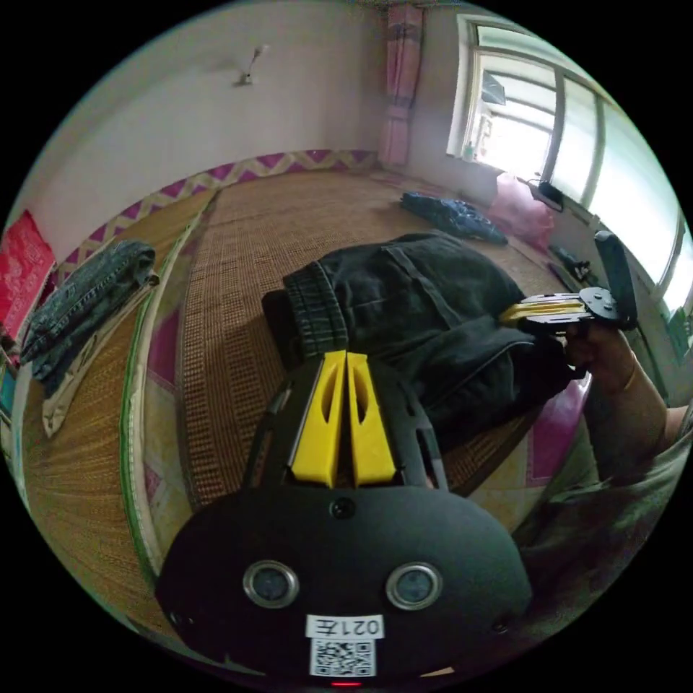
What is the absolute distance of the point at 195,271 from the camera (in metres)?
0.316

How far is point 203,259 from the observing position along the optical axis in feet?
1.129

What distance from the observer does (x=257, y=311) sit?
0.250 metres

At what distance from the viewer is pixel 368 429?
0.247 feet

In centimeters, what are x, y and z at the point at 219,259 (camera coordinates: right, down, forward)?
(-27.1, -18.9, 34.2)

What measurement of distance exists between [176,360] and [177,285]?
199 millimetres

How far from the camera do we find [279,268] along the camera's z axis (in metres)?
0.319

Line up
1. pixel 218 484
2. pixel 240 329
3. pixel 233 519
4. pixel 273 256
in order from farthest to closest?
pixel 273 256
pixel 240 329
pixel 218 484
pixel 233 519

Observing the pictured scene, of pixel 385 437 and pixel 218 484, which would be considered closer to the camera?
pixel 385 437

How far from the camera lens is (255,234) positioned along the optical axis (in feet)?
1.376

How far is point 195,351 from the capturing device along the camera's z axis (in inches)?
8.03

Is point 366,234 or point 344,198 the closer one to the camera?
point 366,234

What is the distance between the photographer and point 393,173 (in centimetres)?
155.5

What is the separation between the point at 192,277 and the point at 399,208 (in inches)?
28.04

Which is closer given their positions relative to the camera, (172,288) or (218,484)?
(218,484)

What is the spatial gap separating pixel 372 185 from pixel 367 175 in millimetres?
632

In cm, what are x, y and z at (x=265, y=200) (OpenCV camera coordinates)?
(-36.4, -63.9, 67.8)

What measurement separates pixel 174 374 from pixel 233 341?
82mm

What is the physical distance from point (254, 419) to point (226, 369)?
0.224ft

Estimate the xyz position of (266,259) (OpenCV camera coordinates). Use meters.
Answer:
(-0.159, -0.172, 0.339)

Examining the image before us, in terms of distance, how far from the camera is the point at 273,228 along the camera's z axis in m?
0.446

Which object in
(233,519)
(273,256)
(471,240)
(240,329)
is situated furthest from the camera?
(471,240)

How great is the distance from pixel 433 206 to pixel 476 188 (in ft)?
3.967
